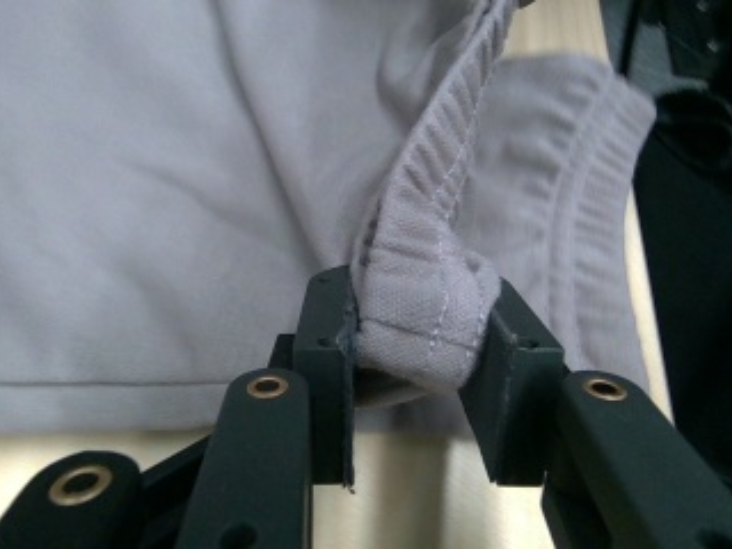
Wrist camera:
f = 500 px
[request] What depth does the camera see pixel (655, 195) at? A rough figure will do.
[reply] approximately 10 inches
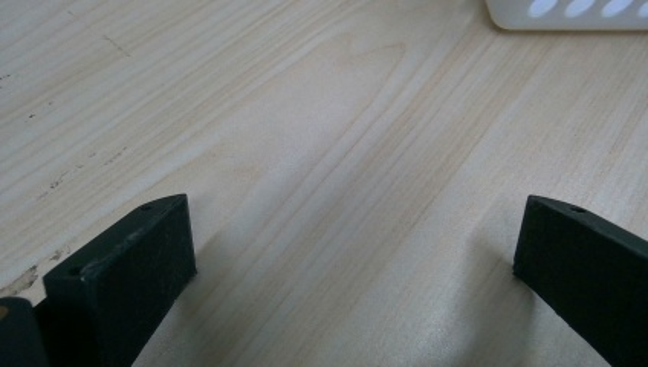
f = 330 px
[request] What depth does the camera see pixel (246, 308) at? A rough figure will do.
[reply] approximately 4 inches
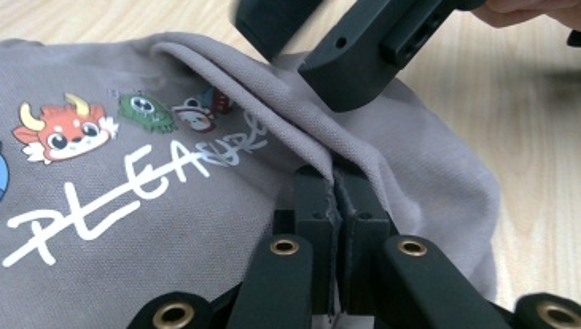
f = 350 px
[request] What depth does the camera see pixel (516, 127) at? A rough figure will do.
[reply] approximately 8 inches
